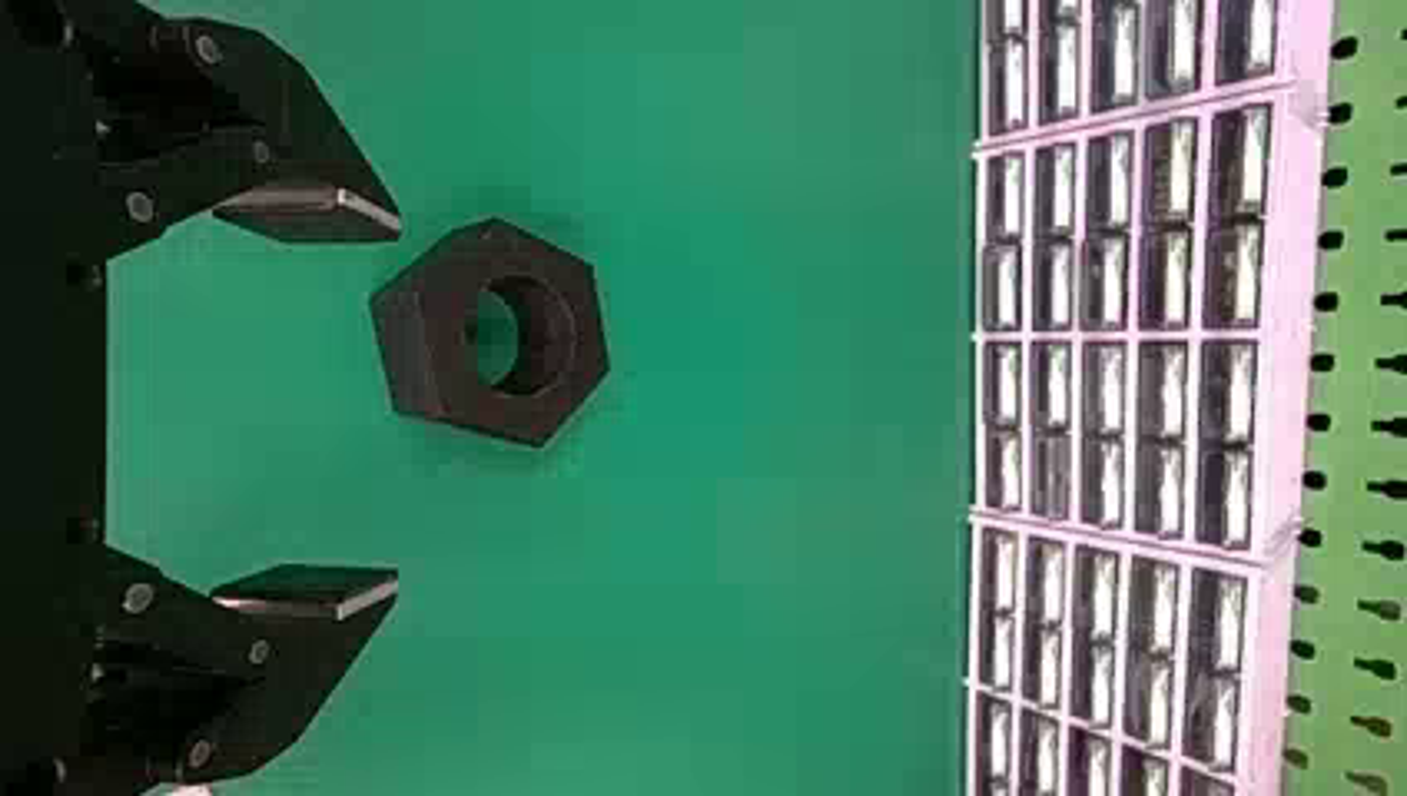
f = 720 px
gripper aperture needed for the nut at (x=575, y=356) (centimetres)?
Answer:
9.7
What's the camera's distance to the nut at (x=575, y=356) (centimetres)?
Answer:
31.6
